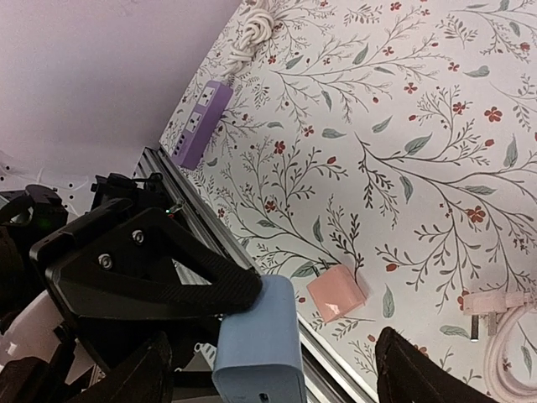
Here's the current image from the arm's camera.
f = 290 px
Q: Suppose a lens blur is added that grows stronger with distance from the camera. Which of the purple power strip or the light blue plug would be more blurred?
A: The purple power strip.
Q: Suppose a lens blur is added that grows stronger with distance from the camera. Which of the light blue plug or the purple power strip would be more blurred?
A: The purple power strip.
